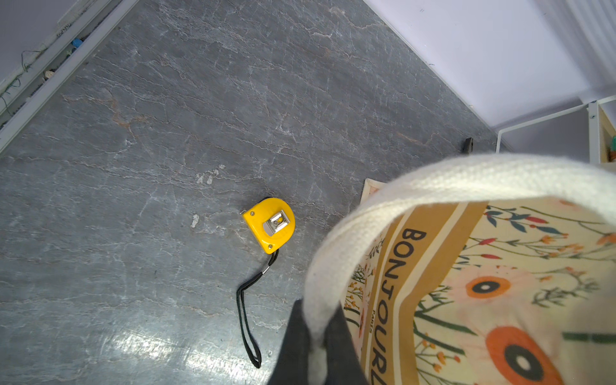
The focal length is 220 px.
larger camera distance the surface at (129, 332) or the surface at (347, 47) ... the surface at (347, 47)
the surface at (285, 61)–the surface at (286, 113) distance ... 7.9cm
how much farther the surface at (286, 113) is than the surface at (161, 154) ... 7.3cm
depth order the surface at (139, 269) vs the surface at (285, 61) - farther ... the surface at (285, 61)
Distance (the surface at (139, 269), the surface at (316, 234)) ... 20.9cm
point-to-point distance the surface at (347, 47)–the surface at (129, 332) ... 48.1cm
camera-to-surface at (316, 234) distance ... 31.5cm
